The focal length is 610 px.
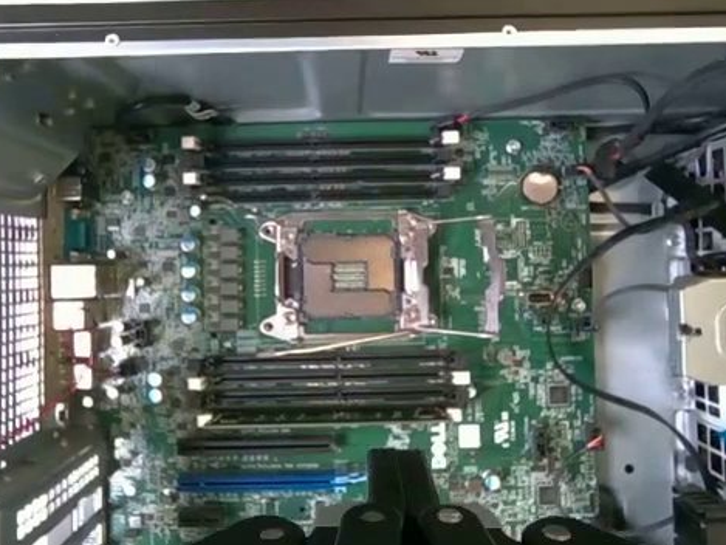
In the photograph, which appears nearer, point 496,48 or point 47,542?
point 496,48

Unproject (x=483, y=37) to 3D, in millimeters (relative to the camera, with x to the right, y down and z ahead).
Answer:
(42, -81, 207)

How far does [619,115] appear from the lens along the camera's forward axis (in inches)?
13.39

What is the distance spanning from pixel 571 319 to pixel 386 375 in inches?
4.44

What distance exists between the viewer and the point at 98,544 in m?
0.346

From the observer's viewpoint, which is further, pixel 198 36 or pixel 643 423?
pixel 643 423

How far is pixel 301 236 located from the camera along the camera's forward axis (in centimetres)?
35.2

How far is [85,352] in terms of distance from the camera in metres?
0.341

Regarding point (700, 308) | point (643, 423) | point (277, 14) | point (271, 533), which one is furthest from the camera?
point (643, 423)

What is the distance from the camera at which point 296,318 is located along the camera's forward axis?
35.1 cm

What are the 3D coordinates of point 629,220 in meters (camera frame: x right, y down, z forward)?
(0.162, -0.032, 0.372)

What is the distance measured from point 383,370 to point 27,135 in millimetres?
218

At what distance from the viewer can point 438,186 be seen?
0.352m

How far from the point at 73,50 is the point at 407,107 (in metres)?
0.178

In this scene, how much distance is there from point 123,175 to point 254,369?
0.138m

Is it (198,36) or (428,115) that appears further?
(428,115)

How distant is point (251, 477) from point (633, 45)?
0.960ft

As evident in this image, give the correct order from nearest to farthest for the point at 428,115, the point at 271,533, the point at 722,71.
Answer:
the point at 271,533, the point at 722,71, the point at 428,115

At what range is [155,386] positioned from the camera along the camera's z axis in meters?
0.354

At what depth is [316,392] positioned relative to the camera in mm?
354

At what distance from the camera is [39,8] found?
7.97 inches

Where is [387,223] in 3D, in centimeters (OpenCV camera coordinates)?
(1.4, -2.9, 35.5)

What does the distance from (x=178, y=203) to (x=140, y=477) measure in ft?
0.529
